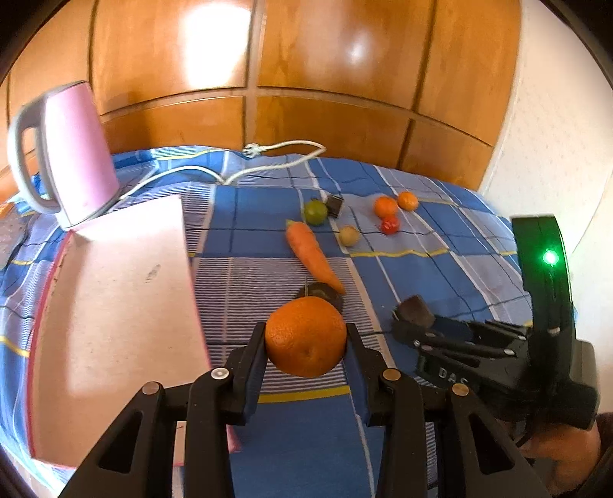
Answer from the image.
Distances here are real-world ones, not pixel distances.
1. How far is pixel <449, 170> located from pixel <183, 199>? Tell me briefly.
Somewhere around 70.2 cm.
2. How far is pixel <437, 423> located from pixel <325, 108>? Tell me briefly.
Somewhere around 53.7 cm.
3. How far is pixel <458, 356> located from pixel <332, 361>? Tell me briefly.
Somewhere around 7.5 cm.
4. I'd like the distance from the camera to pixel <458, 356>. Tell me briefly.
Around 10.6 cm.
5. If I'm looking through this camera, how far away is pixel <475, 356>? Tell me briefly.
10.7 cm.
